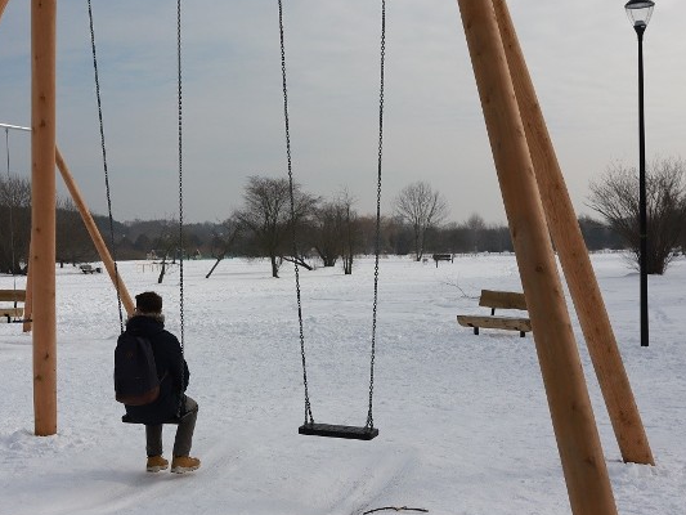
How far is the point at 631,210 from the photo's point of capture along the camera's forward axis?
35481 millimetres

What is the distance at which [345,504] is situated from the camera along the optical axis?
5.35m

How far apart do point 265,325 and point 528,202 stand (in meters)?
13.6

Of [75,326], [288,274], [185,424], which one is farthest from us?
[288,274]

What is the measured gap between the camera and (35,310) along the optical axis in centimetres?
696

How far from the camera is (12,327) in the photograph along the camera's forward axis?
17640 millimetres

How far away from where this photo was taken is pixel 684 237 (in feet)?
136

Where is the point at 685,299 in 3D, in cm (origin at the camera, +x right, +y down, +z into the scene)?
(853, 105, 2265)

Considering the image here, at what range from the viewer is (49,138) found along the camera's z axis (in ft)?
23.2

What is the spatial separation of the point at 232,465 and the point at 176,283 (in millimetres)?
34468

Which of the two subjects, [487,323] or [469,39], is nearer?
[469,39]

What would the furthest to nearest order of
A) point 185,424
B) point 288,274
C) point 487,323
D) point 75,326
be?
point 288,274, point 75,326, point 487,323, point 185,424

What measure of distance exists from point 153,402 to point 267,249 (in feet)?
139

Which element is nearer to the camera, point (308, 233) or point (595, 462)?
point (595, 462)

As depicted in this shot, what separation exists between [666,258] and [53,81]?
32790 mm

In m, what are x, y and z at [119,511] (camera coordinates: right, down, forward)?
(-1.33, 1.51, 5.09)

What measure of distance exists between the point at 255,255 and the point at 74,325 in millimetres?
32709

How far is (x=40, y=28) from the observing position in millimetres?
7005

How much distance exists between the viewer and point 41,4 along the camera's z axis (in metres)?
6.93

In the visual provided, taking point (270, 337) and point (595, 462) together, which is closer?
point (595, 462)

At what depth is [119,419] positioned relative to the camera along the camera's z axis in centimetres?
785

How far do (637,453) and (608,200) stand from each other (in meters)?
32.2

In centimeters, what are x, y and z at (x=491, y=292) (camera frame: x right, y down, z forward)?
(275, 66, 1661)
